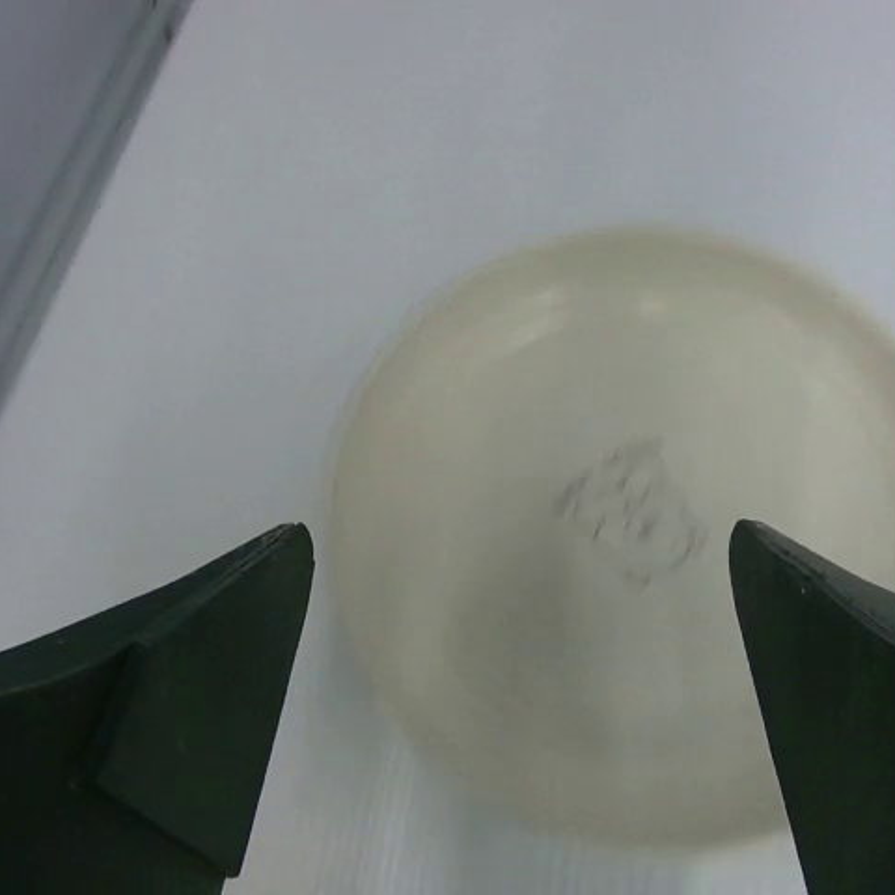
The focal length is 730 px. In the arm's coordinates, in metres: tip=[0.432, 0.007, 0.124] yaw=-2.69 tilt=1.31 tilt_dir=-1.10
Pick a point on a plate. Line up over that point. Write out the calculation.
Plate: at (653, 373)
Where the gripper would land: (539, 642)
Offset right in the picture ≈ 0.045 m
Offset up in the picture ≈ 0.103 m
Picture right, in the arm's axes = (cos(yaw), sin(yaw)) = (cos(-2.69), sin(-2.69)) = (-0.900, -0.436)
Picture up, in the arm's axes = (-sin(yaw), cos(yaw)) = (0.436, -0.900)
Move = offset right * picture right + offset up * picture up = 0.045 * (-0.900, -0.436) + 0.103 * (0.436, -0.900) = (0.004, -0.112) m
New position = tip + move = (0.432, 0.007) + (0.004, -0.112) = (0.436, -0.105) m
Distance to move = sqrt(0.004^2 + (-0.112)^2) = 0.112 m
Lined up before moving (within 0.02 m)? 0.112 >= 0.02, so no
